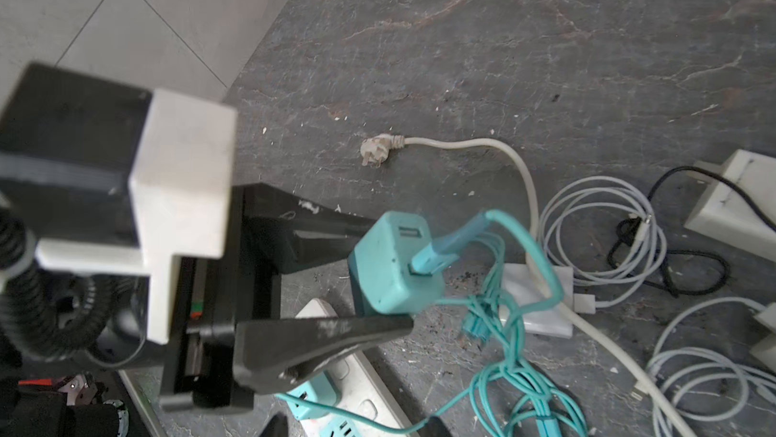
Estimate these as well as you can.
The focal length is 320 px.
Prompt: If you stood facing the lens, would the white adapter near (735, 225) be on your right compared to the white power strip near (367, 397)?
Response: No.

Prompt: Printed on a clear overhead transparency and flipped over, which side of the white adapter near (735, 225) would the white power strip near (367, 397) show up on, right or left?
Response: Right.

